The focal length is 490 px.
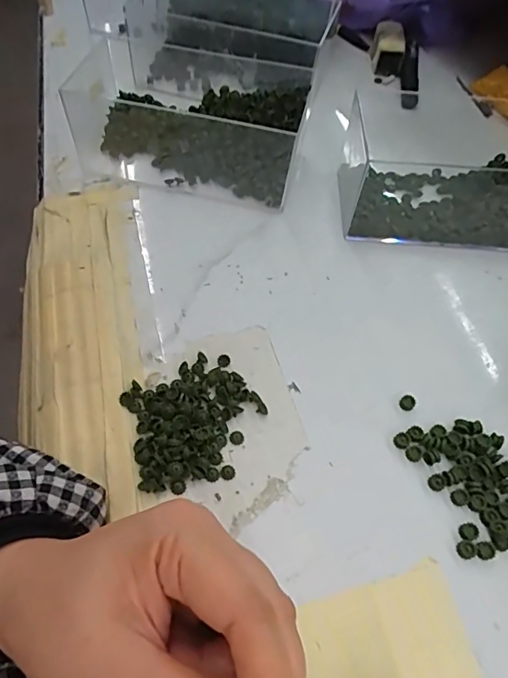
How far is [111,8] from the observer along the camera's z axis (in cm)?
57.8

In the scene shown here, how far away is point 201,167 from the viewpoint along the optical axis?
1.316 feet

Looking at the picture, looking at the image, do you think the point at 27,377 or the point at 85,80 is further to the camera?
the point at 85,80

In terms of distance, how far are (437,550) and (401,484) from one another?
0.119 feet

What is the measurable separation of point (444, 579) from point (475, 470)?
6.2 centimetres

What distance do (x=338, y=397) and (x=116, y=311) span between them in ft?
0.51

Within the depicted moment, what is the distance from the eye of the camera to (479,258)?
0.38 metres

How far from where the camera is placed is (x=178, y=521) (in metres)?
0.17

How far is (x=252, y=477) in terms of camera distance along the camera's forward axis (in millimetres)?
274

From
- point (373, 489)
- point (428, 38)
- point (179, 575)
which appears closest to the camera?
point (179, 575)

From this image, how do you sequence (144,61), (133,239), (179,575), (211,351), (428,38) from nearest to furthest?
(179,575)
(211,351)
(133,239)
(144,61)
(428,38)

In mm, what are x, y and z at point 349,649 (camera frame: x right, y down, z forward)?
(44, 145, 235)

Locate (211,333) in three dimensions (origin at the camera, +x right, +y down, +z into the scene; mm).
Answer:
(-29, -3, 323)

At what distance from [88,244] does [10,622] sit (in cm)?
25.0

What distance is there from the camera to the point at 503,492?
0.28 metres

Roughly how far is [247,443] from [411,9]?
0.51 meters

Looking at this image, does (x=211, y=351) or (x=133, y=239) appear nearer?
(x=211, y=351)

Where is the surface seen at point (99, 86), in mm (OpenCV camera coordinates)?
(-123, -201, 384)

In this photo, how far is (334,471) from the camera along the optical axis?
0.28m

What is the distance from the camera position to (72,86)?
13.97 inches

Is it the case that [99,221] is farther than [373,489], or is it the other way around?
[99,221]

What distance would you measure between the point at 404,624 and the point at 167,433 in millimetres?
150

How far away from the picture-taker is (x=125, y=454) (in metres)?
0.27
